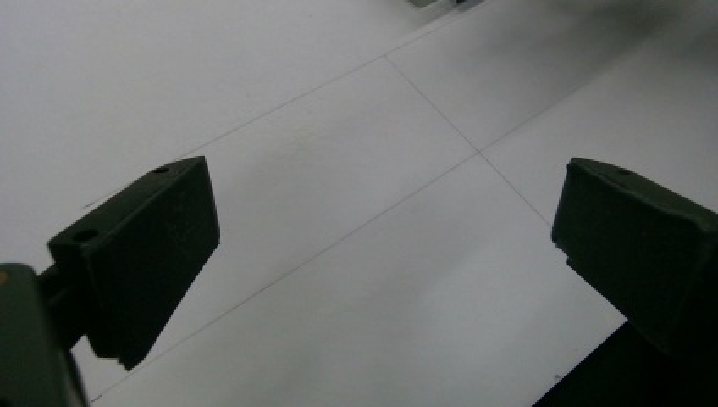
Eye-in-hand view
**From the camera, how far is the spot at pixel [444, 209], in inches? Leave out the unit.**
7.7

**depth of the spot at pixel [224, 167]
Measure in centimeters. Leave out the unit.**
20.6

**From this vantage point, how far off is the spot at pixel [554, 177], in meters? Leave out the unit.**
0.204

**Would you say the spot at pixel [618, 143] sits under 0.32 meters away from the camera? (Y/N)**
Y

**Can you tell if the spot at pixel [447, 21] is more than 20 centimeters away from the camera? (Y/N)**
Y

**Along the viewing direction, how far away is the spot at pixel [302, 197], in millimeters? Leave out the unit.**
198

